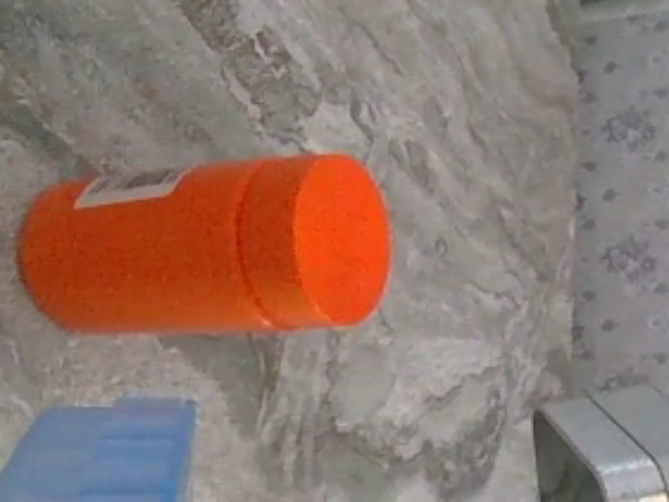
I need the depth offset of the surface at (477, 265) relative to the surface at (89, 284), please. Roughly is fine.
30 centimeters

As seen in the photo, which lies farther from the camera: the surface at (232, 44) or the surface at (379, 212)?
the surface at (232, 44)

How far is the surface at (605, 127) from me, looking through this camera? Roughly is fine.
82 centimeters

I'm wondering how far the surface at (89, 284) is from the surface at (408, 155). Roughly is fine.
27 centimeters

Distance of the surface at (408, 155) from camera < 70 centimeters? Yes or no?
yes

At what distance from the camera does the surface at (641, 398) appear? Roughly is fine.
15 centimeters

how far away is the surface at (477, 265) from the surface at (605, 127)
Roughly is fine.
29 centimeters

